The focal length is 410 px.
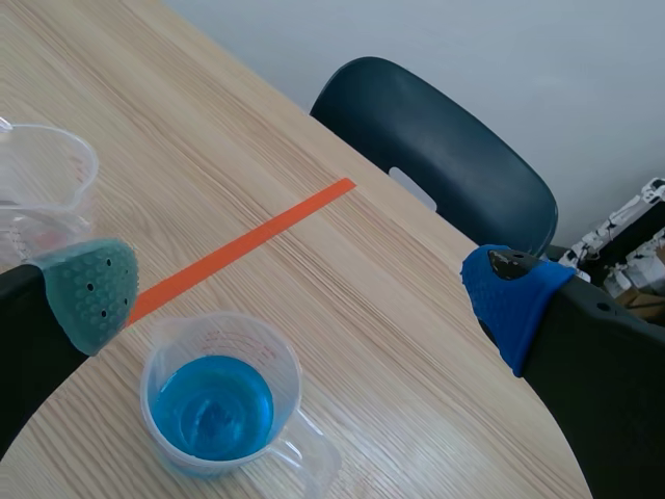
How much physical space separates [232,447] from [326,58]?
1.05 metres

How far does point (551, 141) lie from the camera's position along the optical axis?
1.28 meters

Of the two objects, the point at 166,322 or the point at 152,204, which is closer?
the point at 166,322

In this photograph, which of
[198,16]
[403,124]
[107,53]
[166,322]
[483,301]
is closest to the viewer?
[483,301]

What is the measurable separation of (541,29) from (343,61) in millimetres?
516

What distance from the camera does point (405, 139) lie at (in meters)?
0.65

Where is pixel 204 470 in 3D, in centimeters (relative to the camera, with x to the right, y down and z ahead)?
(-7.8, 12.9, 23.2)

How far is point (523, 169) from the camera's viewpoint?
23.12 inches

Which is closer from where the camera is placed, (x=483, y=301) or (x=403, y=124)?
(x=483, y=301)

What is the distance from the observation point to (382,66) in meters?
0.66

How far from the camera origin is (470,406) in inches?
15.36

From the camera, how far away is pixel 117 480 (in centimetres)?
26.4

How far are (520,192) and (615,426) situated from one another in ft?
1.86

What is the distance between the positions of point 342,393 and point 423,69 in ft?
3.31

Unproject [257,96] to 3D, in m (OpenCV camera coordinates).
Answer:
(-0.122, -0.225, 0.602)

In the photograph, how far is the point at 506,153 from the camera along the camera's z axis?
0.60 meters

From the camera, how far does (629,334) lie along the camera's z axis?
65 mm
